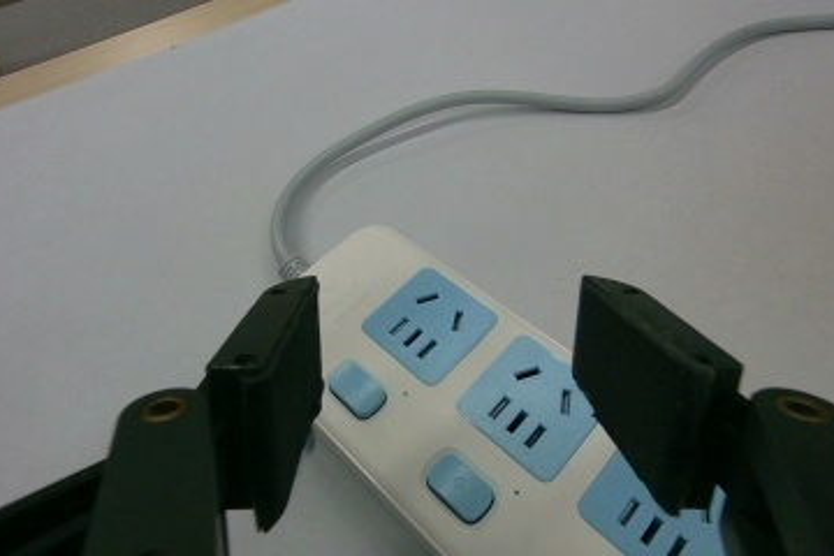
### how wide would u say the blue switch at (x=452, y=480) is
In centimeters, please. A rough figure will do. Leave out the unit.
1

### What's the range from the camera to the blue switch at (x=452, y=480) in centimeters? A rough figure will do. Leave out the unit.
14

